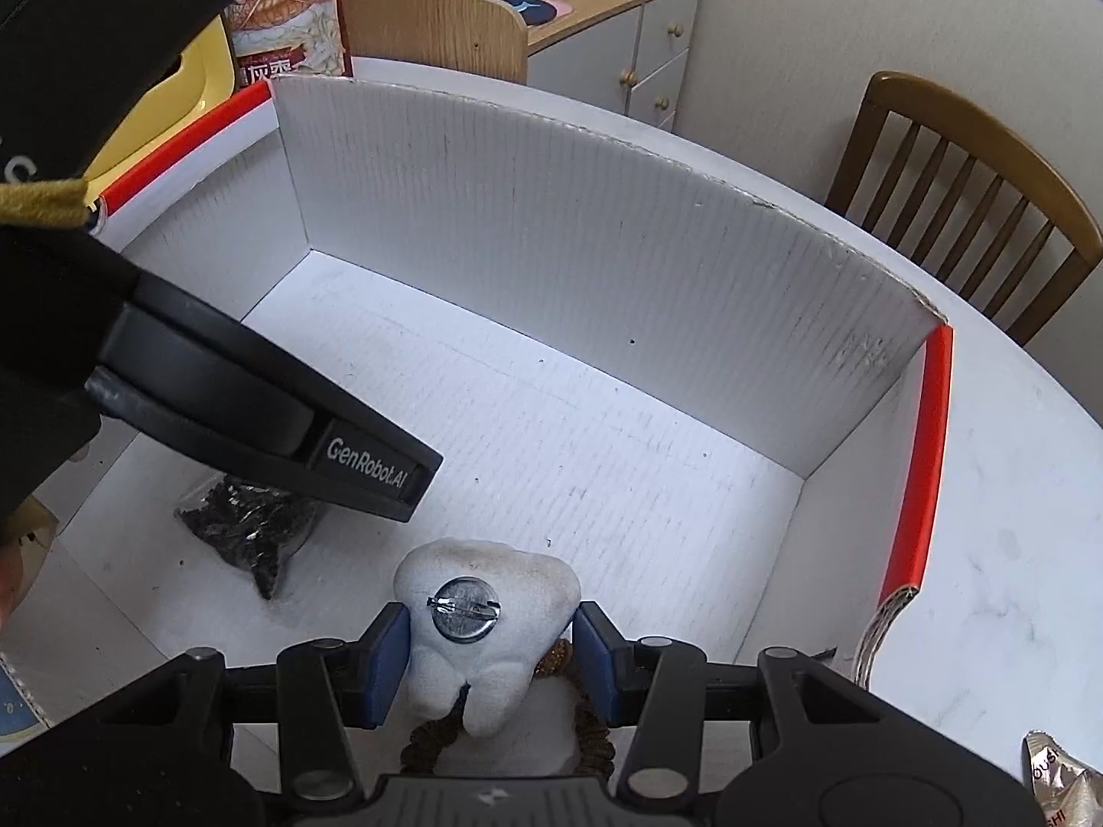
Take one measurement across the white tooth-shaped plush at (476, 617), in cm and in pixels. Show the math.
Real size ~ 4.6 cm
Opposite edges: (440, 716), (503, 544)
Size in the image = sqrt((503 - 440)**2 + (716 - 544)**2) = 183 px
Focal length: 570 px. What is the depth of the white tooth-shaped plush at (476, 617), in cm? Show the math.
Depth = focal length * real size / size in the image = 570 * 4.6 / 183 = 14.3 cm
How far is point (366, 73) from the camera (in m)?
0.40
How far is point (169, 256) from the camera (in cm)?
19.9
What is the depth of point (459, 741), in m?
0.18
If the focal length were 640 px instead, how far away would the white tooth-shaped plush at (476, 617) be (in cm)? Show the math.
Depth = focal length * real size / size in the image = 640 * 4.6 / 183 = 16.1 cm
